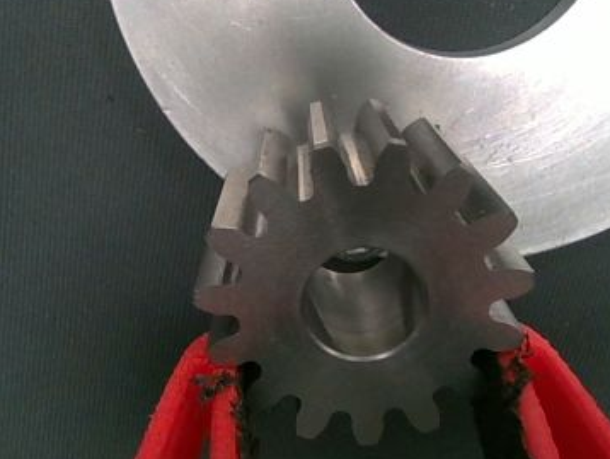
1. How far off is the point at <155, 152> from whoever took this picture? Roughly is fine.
~135 mm.
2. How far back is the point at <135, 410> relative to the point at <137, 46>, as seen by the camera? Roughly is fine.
~38 mm.
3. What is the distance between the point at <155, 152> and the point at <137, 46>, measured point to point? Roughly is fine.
~23 mm.
